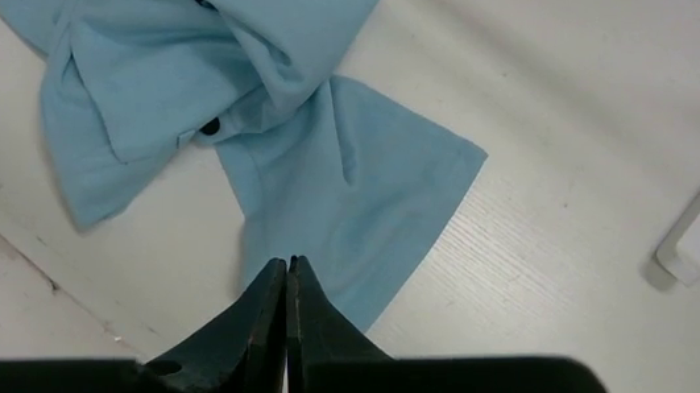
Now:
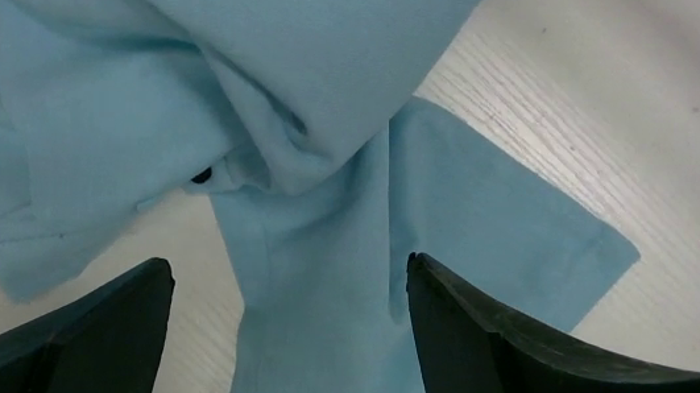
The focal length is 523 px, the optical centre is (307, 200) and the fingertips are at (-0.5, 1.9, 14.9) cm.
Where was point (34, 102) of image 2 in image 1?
[108, 81]
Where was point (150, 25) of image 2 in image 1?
[191, 20]
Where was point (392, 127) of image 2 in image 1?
[331, 86]
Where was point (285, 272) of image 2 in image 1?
[272, 184]
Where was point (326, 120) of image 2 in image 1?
[300, 55]
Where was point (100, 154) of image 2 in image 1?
[155, 107]
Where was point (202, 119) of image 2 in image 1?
[219, 80]
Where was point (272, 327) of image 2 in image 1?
[267, 221]
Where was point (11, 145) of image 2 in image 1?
[87, 116]
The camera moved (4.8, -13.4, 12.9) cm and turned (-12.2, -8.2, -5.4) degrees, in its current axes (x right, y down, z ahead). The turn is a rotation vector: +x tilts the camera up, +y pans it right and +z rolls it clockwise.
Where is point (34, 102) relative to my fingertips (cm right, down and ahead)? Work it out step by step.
Match in image 1: (108, 81)
Lens distortion: small
Corrected for the turn = (108, 81) rotated by (12.2, 8.2, 5.4) degrees = (196, -52)
Disparity in x = 196 - 34 = 162 px
Pixels from centre = 196 - 307 = -111 px
Depth = (focal length * move right - pixels from centre * move ahead) / disparity = (523 * 4.8 - (-111) * 12.9) / 162 = (2510.4 - (-1431.9)) / 162 = 3942.3 / 162 = 24.3 cm
Right of the camera = (x - centre x) * depth / focal length = (34 - 307) * 24.3 / 523 = -12.7 cm
Down from the camera = (y - centre y) * depth / focal length = (102 - 200) * 24.3 / 523 = -4.6 cm
Offset = (right, down, depth) - fingertips = (-12.7, -4.6, 24.3) - (-0.5, 1.9, 14.9) = (-12.2, -6.5, 9.4) cm
Is that point where the fingertips would close? no
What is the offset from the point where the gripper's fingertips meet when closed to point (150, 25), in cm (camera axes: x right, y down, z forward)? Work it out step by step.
Match in image 1: (191, 20)
Lens distortion: small
Corrected for the turn = (191, 20) rotated by (12.2, 8.2, 5.4) degrees = (284, -119)
Disparity in y = -119 - 25 = -144 px
Pixels from centre = -119 - 200 = -319 px
Depth = (focal length * move down - pixels from centre * move ahead) / disparity = (523 * (-13.4) - (-319) * 12.9) / (-144) = (-7008.2 - (-4115.1)) / (-144) = -2893.1 / (-144) = 20.1 cm
Right of the camera = (x - centre x) * depth / focal length = (150 - 307) * 20.1 / 523 = -6.0 cm
Down from the camera = (y - centre y) * depth / focal length = (25 - 200) * 20.1 / 523 = -6.7 cm
Offset = (right, down, depth) - fingertips = (-6.0, -6.7, 20.1) - (-0.5, 1.9, 14.9) = (-5.5, -8.6, 5.2) cm
Is that point where the fingertips would close? no
